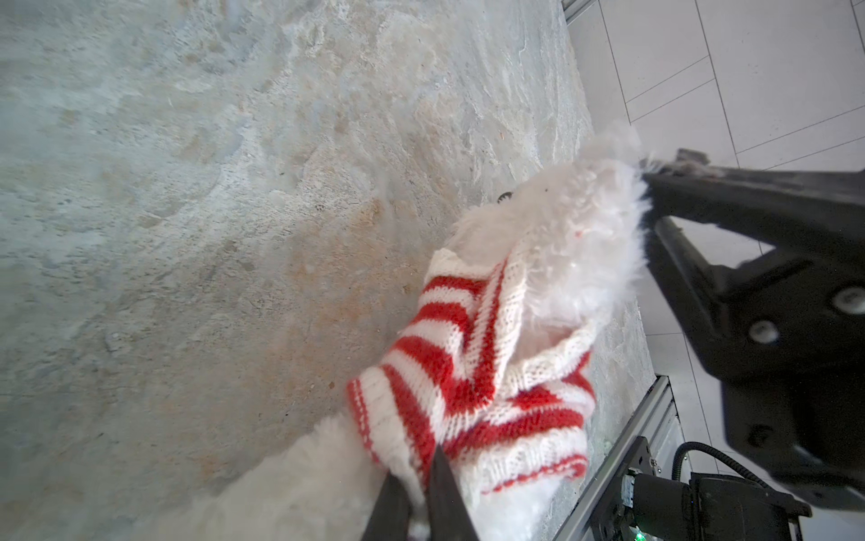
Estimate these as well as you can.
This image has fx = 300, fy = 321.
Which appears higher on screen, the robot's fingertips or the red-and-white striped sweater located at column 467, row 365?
In the photo, the red-and-white striped sweater located at column 467, row 365 appears higher than the robot's fingertips.
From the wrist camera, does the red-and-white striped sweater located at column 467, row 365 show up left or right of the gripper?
It's right for the red-and-white striped sweater located at column 467, row 365.
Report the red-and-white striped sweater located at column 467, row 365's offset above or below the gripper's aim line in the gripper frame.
The up/down move of the end effector in its own frame that lines it up with the red-and-white striped sweater located at column 467, row 365 is 0.023 m up.
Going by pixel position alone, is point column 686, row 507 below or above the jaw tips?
In the picture, point column 686, row 507 is below the jaw tips.
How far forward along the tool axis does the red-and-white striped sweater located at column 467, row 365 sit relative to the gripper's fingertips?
Something like 0.015 m.
